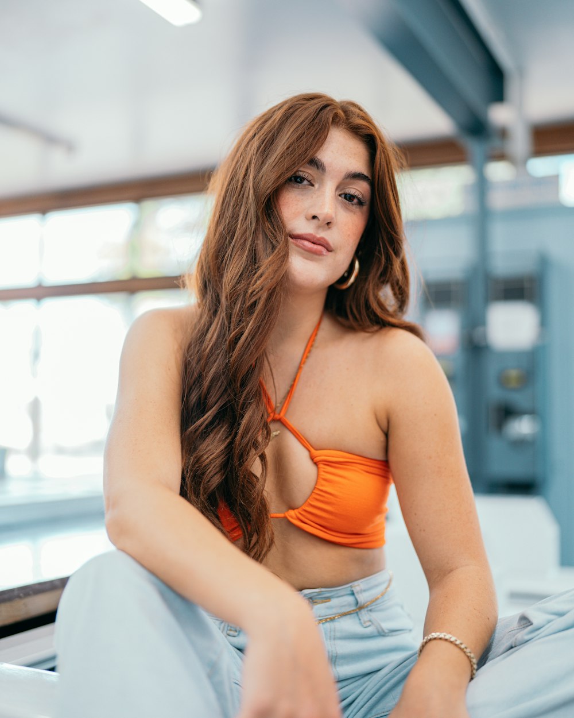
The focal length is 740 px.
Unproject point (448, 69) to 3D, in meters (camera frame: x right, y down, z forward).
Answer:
(0.78, -1.40, 3.61)

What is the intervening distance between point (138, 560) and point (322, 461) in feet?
1.48

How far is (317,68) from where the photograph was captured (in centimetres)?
451

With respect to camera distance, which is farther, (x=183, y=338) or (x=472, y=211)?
(x=472, y=211)

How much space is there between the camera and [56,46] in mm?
4219

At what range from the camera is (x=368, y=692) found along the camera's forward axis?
1.14 m

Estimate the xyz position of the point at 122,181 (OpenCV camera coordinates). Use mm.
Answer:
(-1471, -1589, 6656)

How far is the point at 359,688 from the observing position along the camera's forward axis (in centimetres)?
119

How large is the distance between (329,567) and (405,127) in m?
5.00

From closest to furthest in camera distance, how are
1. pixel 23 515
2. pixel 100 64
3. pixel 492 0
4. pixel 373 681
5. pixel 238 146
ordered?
1. pixel 373 681
2. pixel 238 146
3. pixel 23 515
4. pixel 492 0
5. pixel 100 64

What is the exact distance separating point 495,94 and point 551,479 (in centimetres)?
260

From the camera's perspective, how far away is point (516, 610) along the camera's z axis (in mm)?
3066

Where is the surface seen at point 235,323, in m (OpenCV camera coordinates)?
(-0.09, -0.06, 1.26)

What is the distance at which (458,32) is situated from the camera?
12.3 feet

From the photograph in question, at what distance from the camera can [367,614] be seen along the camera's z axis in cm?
125

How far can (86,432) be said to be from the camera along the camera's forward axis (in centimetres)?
530

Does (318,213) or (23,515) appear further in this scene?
(23,515)

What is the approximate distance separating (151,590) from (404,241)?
0.89m

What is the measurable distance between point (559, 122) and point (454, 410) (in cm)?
488

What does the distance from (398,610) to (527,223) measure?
463 cm

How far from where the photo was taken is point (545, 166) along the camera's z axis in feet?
18.3

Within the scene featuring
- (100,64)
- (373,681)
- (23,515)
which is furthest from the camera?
(100,64)

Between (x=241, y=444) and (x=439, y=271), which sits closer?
(x=241, y=444)
